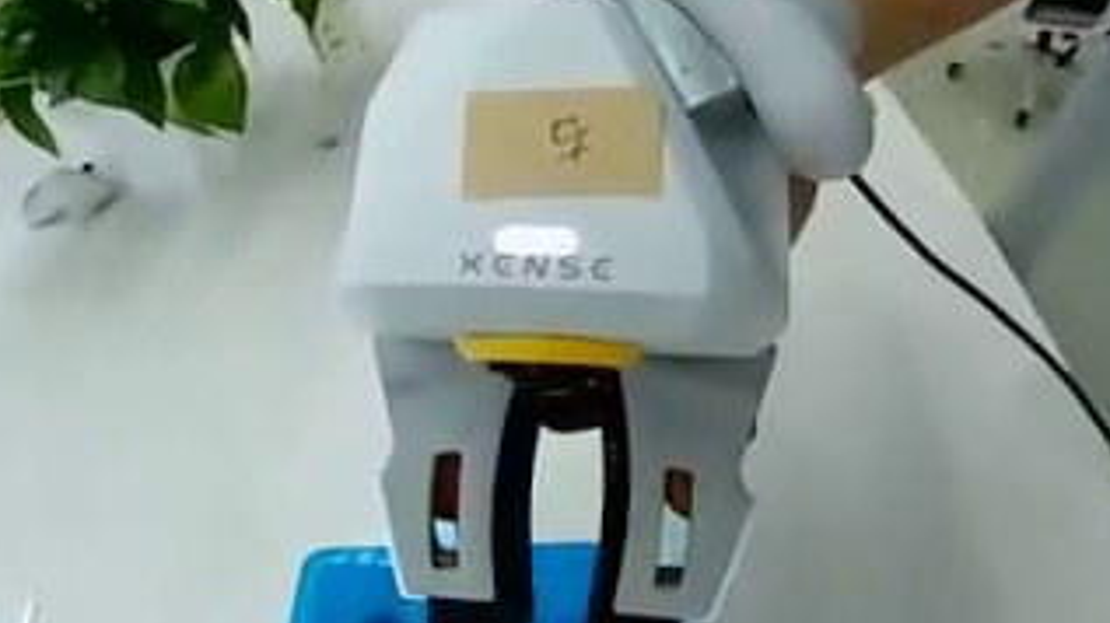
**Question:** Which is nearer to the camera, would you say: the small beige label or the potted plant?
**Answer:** The small beige label

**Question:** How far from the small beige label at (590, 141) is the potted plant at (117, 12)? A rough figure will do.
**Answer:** 506 millimeters

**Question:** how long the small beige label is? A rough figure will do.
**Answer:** 26 millimeters

